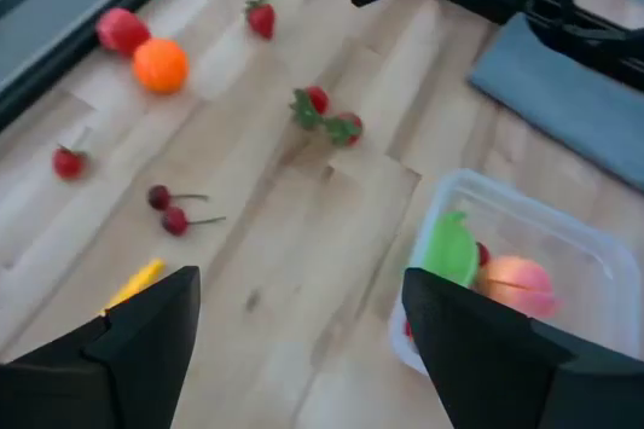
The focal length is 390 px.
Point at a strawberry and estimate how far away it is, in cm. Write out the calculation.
Pixel: (343, 126)
Opposite edges: (330, 136), (361, 123)
Size in the image = sqrt((361 - 330)^2 + (136 - 123)^2) = 34 px
Real size: about 3.2 cm
Depth = focal length * real size / size in the image = 390 * 3.2 / 34 = 36.7 cm
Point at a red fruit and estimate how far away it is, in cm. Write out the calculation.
Pixel: (123, 32)
Opposite edges: (106, 46), (136, 16)
Size in the image = sqrt((136 - 106)^2 + (46 - 16)^2) = 42 px
Real size: about 4.2 cm
Depth = focal length * real size / size in the image = 390 * 4.2 / 42 = 39.0 cm
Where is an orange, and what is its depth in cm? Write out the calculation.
Pixel: (161, 64)
Opposite edges: (132, 66), (187, 66)
Size in the image = 187 - 132 = 55 px
Real size: about 5.3 cm
Depth = focal length * real size / size in the image = 390 * 5.3 / 55 = 37.6 cm
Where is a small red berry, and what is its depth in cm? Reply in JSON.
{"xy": [174, 221], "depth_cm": 32.5}
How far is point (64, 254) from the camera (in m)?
0.320
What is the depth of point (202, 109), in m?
0.395
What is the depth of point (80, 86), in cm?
38.7
